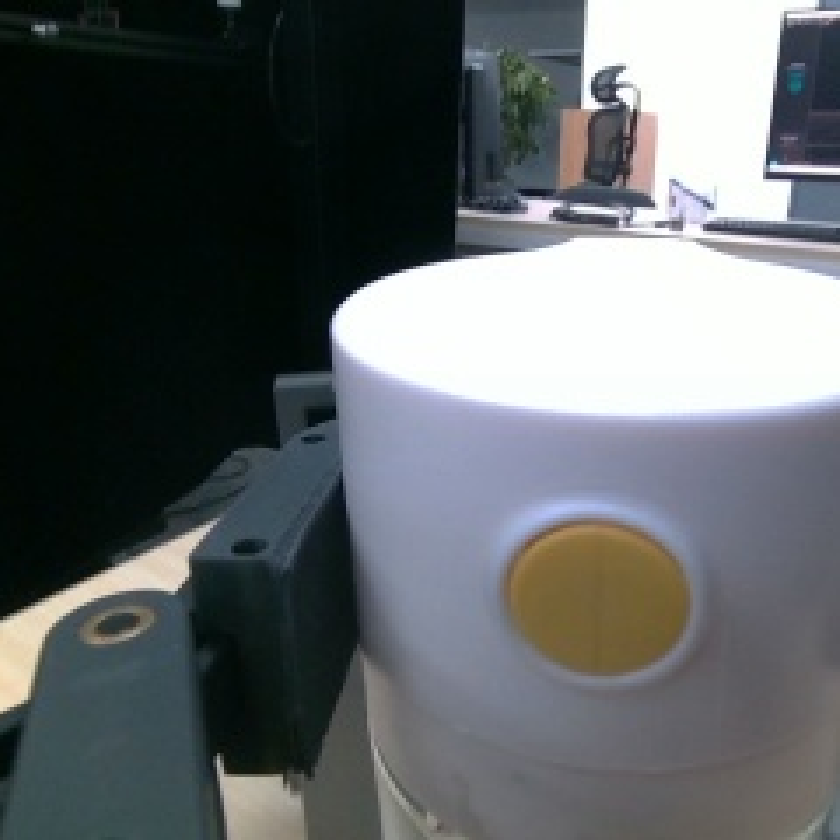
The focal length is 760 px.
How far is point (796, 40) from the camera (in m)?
1.708
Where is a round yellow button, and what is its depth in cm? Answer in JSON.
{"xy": [596, 586], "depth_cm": 6.0}
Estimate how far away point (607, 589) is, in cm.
6.0
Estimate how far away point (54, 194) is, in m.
1.243
